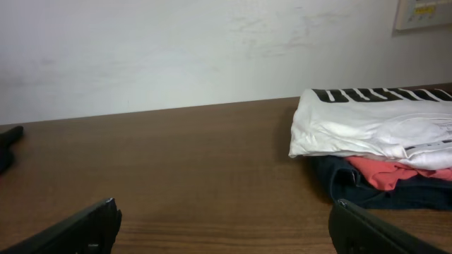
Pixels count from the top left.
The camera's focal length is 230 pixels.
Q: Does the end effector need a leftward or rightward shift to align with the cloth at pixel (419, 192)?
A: Pretty sure it's right.
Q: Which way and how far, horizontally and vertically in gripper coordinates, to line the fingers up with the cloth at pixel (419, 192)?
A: It's 0.229 m to the right and 0.111 m down in the gripper's frame.
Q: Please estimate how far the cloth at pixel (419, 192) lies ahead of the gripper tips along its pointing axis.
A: Approx. 0.140 m.
